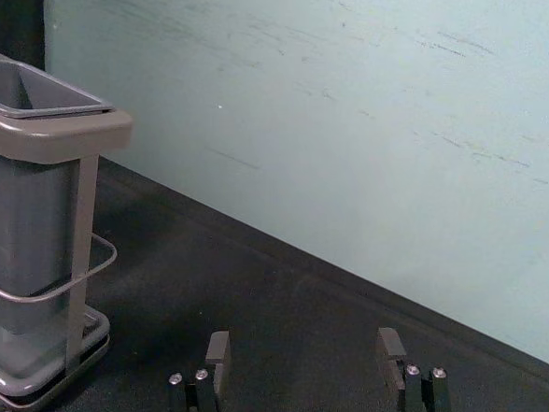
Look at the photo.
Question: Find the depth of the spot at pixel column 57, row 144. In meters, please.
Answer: Maybe 0.139 m.

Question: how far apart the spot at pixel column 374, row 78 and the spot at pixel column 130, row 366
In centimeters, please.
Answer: That's roughly 56.5 cm.

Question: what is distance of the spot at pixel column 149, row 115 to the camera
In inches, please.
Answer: 31.1 in or so.

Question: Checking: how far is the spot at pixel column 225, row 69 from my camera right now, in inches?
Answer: It's roughly 27.7 in from the lens.

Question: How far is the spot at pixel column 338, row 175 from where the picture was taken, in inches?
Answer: Somewhere near 27.7 in.

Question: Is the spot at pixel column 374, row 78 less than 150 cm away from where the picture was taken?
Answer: Yes.

